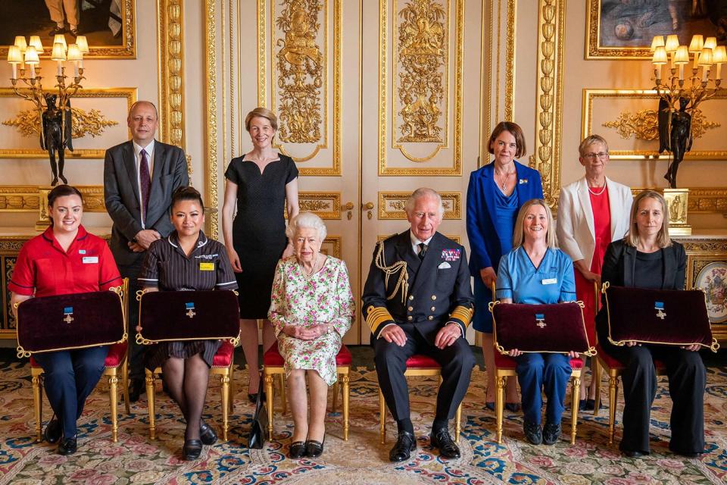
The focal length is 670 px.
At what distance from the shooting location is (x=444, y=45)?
15.9 ft

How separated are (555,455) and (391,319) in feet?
3.14

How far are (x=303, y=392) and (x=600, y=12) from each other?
3.47m

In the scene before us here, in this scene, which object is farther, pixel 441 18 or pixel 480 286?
pixel 441 18

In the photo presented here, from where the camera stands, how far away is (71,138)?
4734mm

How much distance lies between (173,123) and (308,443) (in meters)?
2.72

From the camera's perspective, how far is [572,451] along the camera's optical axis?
307 cm

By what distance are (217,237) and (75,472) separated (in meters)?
2.32

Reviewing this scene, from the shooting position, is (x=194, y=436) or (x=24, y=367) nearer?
(x=194, y=436)

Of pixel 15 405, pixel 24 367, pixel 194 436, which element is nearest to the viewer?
pixel 194 436

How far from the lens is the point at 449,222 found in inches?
195

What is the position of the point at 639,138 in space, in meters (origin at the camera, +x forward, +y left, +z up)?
(4.86, -1.99, 0.75)

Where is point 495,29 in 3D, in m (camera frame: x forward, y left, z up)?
(4.79, -0.94, 1.51)

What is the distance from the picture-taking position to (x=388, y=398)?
3078 mm

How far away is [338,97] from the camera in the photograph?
4.84m

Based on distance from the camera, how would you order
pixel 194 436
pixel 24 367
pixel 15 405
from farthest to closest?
pixel 24 367 → pixel 15 405 → pixel 194 436

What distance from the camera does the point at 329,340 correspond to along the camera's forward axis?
3139mm

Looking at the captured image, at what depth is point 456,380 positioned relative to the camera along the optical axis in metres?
3.05

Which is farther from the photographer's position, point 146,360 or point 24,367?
point 24,367

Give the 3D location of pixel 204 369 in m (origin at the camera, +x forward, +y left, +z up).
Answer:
(3.09, 0.73, -0.58)

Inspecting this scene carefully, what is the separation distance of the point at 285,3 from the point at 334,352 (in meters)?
2.79

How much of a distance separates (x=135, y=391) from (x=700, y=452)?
9.43 ft

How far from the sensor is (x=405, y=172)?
4.90 meters
